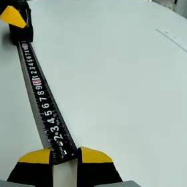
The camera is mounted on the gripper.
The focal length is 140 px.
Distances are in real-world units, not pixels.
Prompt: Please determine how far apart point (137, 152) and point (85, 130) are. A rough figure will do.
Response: approx. 0.06 m

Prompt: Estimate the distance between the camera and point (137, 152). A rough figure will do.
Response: approx. 0.14 m

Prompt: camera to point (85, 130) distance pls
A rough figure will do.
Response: approx. 0.15 m

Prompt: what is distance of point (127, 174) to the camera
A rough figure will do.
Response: approx. 0.13 m

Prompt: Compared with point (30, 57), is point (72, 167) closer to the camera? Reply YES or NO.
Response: YES

